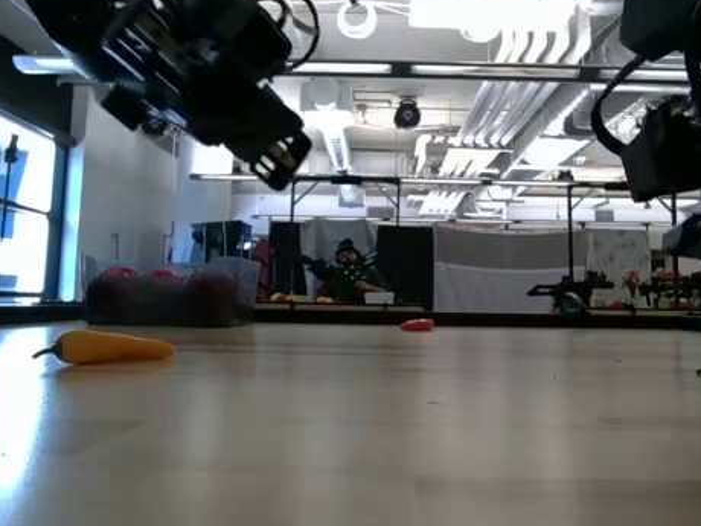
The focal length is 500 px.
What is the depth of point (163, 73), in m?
0.340
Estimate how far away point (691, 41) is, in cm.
25.9
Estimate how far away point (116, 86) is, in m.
0.431
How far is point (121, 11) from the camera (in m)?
0.299
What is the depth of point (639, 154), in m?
0.277
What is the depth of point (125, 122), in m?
0.445
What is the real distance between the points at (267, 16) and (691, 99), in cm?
29.6
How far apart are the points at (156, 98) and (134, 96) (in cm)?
4.3
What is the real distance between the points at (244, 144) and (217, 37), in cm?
8.6
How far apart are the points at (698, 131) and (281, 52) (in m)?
0.306
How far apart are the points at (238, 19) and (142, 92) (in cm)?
10.3
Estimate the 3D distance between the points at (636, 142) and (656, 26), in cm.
5.9
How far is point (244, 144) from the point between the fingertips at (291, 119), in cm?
5.5
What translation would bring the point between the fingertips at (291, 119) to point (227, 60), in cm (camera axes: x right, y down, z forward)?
-4.8, -4.7, 1.9
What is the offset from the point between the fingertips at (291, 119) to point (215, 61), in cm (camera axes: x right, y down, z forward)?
-5.5, -4.4, 1.4
